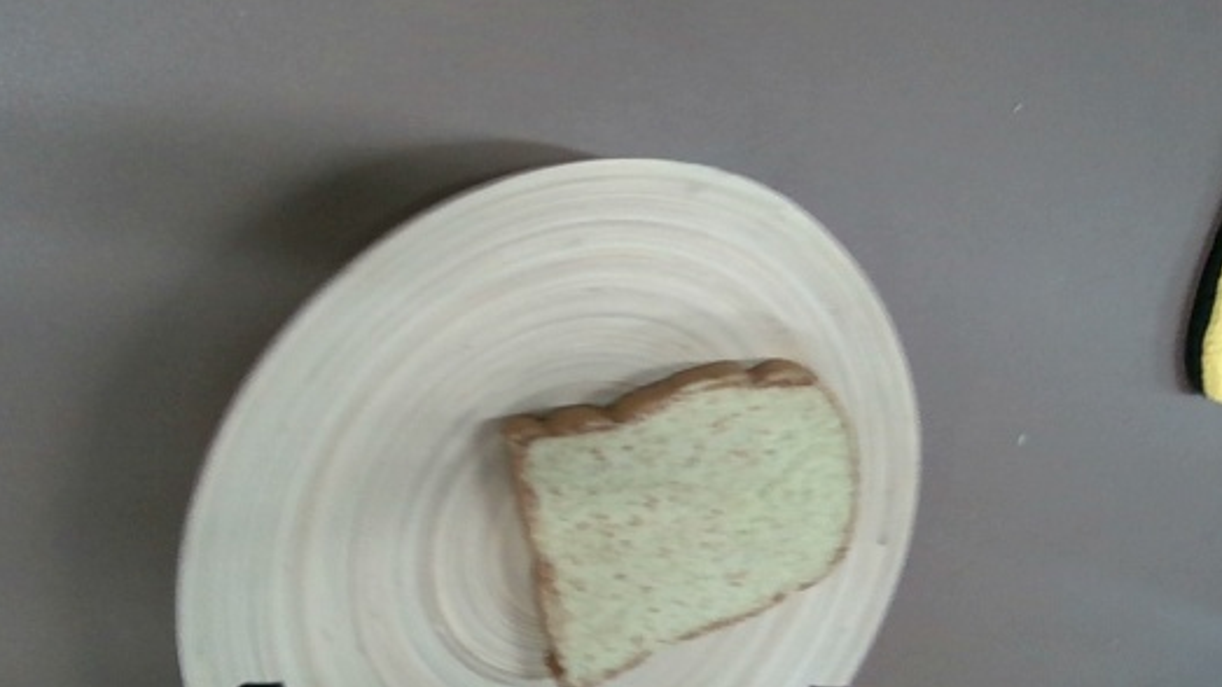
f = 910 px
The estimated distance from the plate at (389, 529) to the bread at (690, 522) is 11.9cm.
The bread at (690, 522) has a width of 14.3cm.
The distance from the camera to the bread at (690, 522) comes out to 36.7cm.
